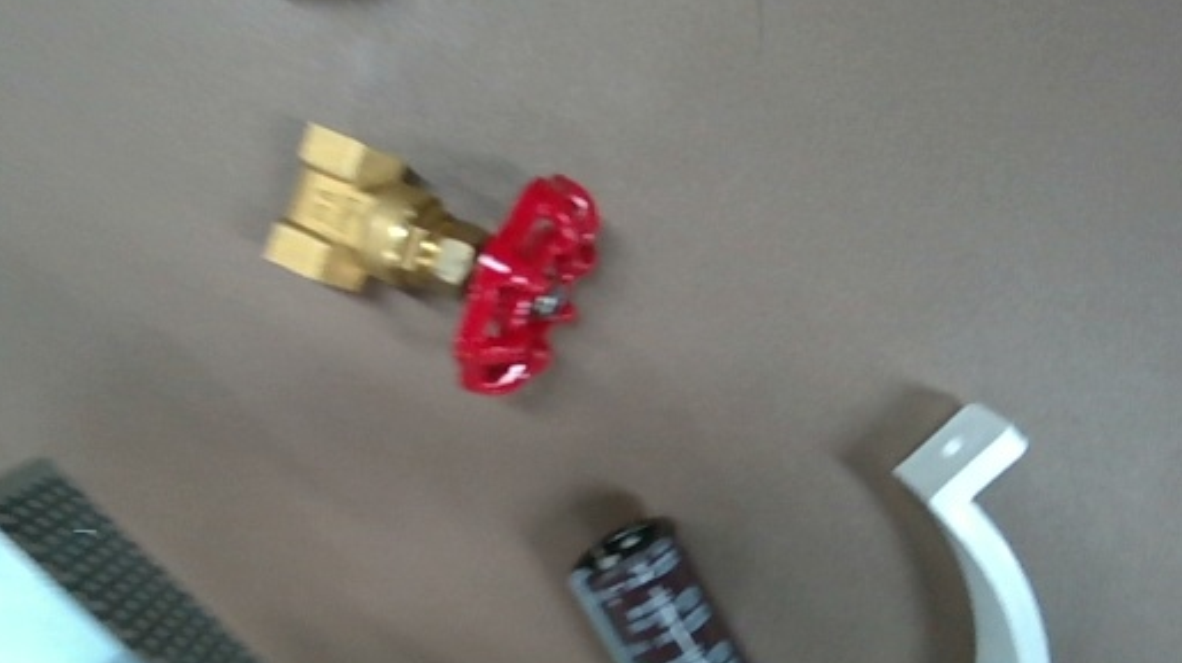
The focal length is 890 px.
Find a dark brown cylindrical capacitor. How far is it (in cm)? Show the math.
Pixel: (641, 593)
Endpoints: (610, 653), (711, 599)
Size in pixels = sqrt((711 - 610)^2 + (653 - 599)^2) = 115 px
Physical size: about 2.9 cm
Distance = focal length * physical size / size in pixels = 890 * 2.9 / 115 = 22.4 cm
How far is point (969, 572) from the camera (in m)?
0.224
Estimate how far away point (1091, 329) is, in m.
0.219
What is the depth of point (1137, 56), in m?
0.205
